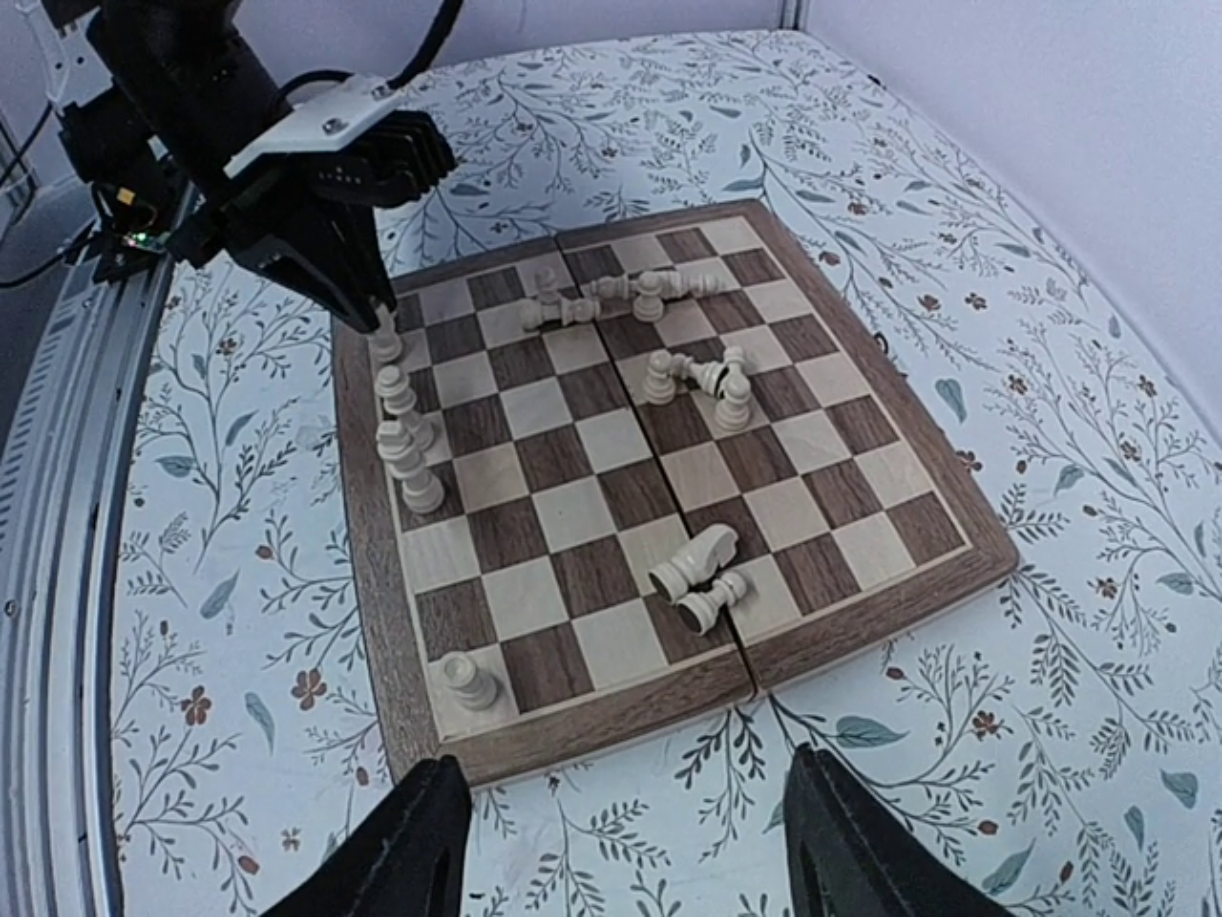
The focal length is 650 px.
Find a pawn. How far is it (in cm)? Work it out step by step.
Location: (697, 606)
Endpoints: (685, 625), (737, 573)
Apparent size = √((737 − 685)² + (625 − 573)²) = 74 px
Real size ≈ 2.9 cm
Distance from the camera = focal length × real size / apparent size = 650 × 2.9 / 74 = 25.5 cm
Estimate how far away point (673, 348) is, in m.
0.330
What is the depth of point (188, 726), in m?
0.244
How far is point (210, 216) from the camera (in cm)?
21.1
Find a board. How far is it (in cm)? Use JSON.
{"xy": [579, 482], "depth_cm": 28.7}
